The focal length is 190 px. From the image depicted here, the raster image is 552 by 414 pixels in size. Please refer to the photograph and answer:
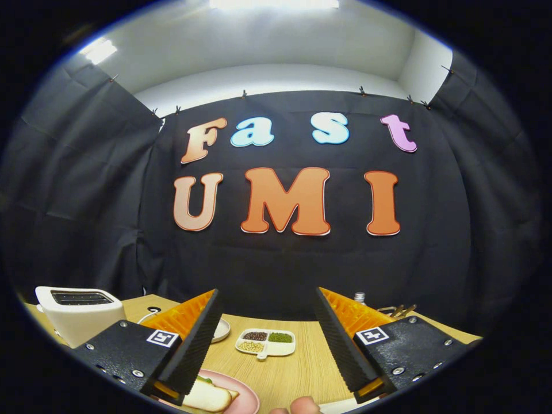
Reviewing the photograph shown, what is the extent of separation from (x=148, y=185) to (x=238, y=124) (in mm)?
717

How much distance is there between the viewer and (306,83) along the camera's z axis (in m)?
1.12

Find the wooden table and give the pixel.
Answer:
(291, 374)

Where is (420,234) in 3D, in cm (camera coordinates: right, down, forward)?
(64.5, 13.0, 65.5)

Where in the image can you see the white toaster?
(79,313)

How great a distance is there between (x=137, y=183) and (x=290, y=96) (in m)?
1.17

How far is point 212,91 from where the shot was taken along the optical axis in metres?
1.24

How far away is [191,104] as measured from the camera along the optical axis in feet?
4.02

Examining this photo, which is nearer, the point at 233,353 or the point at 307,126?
the point at 233,353

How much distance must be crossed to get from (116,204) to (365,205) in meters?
1.29

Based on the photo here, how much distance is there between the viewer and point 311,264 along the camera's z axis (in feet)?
2.28

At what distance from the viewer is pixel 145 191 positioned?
986 mm

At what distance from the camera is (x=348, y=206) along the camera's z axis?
0.75 m

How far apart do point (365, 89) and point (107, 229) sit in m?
2.00

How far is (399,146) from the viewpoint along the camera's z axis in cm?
80.6

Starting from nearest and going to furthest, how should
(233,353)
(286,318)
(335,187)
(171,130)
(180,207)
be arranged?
(233,353) → (286,318) → (335,187) → (180,207) → (171,130)

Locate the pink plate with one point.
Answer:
[243,397]

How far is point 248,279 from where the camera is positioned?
726mm

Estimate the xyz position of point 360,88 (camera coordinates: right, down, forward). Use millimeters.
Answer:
(621, -986, 1000)

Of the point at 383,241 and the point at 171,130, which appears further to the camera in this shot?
the point at 171,130
